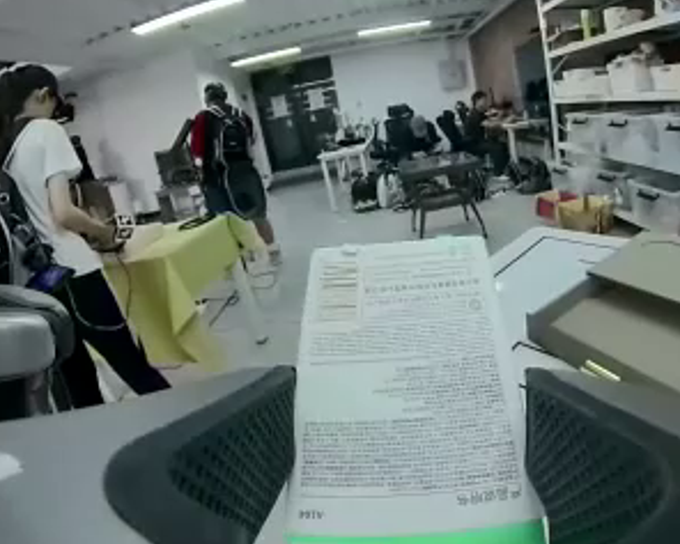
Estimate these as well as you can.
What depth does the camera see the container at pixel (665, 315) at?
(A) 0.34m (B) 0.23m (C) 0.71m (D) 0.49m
A

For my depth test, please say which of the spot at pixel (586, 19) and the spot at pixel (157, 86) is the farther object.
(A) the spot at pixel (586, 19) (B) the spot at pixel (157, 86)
B

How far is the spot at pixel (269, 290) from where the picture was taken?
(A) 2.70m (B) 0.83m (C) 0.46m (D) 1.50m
A

